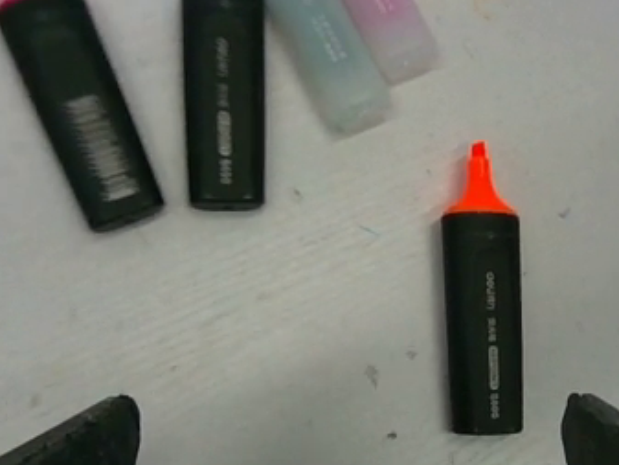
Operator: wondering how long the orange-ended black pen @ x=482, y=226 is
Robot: 0.099 meters
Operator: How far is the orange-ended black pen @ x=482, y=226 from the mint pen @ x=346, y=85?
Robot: 0.065 meters
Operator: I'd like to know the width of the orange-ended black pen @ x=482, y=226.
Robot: 0.025 meters
